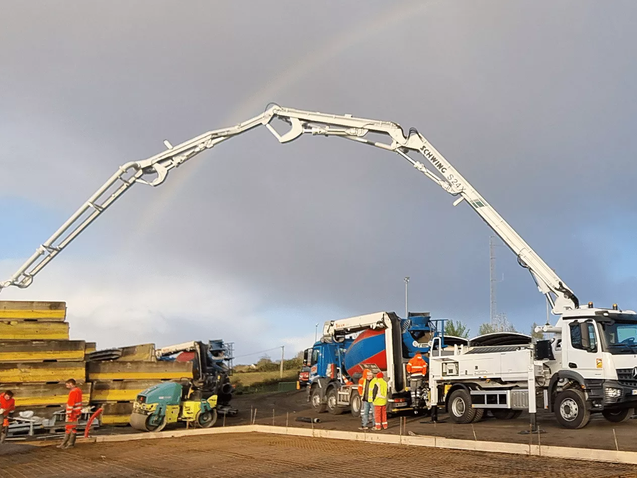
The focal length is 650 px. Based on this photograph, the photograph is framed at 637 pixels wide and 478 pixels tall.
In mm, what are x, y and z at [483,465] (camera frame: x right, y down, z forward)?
(2645, 3632, 10500)

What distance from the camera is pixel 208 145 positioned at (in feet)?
64.2

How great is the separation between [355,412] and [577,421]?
9.12 meters

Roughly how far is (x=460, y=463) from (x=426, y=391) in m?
10.2

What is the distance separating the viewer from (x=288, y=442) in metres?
15.0

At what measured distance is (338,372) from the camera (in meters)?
26.2

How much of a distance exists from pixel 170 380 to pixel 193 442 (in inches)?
252

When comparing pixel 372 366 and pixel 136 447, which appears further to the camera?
pixel 372 366

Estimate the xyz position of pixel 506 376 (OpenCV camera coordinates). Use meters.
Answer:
(5.13, 3.74, 17.84)

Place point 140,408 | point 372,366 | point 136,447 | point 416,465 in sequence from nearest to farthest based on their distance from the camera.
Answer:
point 416,465
point 136,447
point 140,408
point 372,366

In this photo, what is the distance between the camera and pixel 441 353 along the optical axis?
20.3 meters

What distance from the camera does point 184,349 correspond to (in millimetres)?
26158

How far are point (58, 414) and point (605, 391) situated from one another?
14895 mm

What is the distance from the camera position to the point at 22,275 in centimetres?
1831

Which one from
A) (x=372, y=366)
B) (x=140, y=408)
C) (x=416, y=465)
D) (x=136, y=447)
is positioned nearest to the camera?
(x=416, y=465)

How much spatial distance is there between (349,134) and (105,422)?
1174 cm

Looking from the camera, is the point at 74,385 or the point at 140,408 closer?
the point at 74,385

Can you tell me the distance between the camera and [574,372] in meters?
16.4

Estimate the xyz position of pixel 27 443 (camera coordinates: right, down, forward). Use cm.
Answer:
(-691, 485, 1545)

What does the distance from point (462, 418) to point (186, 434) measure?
26.0 ft

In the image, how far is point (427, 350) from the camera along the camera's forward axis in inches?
893

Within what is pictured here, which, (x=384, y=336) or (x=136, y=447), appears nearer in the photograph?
(x=136, y=447)

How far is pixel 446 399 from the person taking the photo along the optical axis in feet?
65.2
